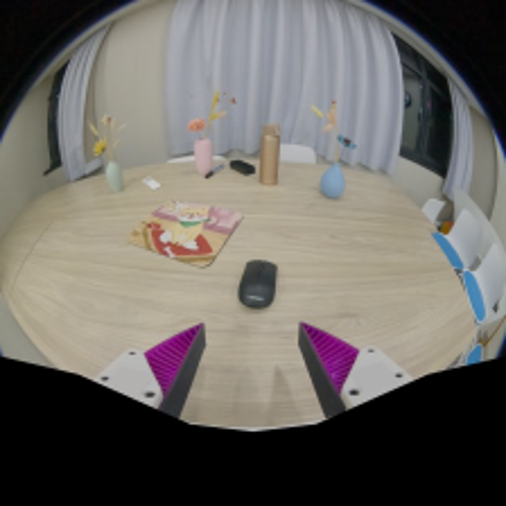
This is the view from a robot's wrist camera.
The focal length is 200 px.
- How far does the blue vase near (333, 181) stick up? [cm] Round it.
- ~11 centimetres
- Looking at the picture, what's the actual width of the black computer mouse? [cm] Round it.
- ~5 centimetres
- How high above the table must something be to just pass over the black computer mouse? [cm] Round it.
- ~3 centimetres
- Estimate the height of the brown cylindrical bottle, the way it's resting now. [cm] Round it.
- ~21 centimetres
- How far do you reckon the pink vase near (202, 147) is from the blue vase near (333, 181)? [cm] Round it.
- ~48 centimetres
